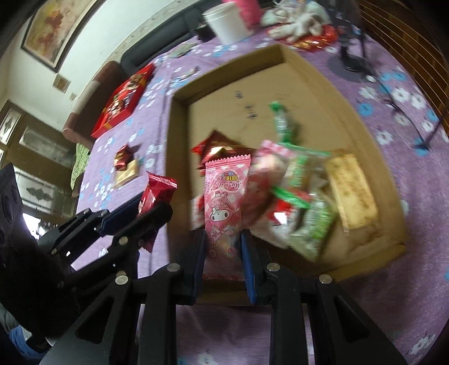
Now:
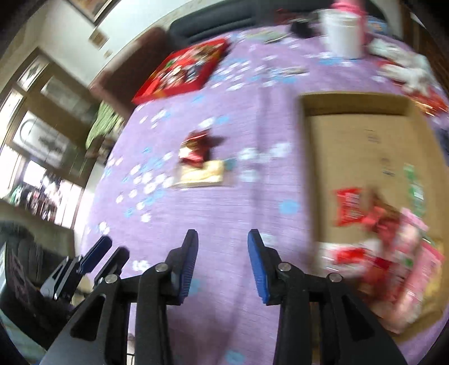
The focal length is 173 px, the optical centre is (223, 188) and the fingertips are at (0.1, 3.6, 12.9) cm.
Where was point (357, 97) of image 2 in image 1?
[220, 70]
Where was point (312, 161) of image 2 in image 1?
[183, 137]
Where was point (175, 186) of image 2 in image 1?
[114, 187]
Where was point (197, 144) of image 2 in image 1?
[122, 154]
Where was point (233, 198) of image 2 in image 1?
[141, 182]
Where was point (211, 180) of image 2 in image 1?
[129, 174]
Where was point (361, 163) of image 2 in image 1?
[225, 119]
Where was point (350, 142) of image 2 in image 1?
[217, 108]
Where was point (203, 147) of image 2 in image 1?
[126, 155]
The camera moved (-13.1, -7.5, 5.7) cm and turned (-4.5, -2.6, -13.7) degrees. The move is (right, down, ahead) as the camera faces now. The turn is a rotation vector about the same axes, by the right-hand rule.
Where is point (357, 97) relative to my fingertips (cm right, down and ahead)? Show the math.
Same point in image 1: (220, 70)
Lens distortion: too large to triangulate
Depth ≈ 15.4 cm
Right of the camera ≈ 18.2 cm
Down from the camera ≈ -12.4 cm
From the fingertips = (right, down, depth) - fingertips = (18.2, -12.4, 15.4) - (0.1, 3.6, 12.9) = (18.1, -16.0, 2.5) cm
If I closed now, would that point be between the fingertips? no
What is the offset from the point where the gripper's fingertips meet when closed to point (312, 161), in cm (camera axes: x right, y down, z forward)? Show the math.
Same point in image 1: (183, 137)
Lens distortion: too large to triangulate
Depth ≈ 18.9 cm
Right of the camera ≈ 11.0 cm
Down from the camera ≈ -3.4 cm
From the fingertips = (right, down, depth) - fingertips = (11.0, -3.4, 18.9) - (0.1, 3.6, 12.9) = (10.9, -7.0, 6.0) cm
If I closed now, would that point be between the fingertips? no
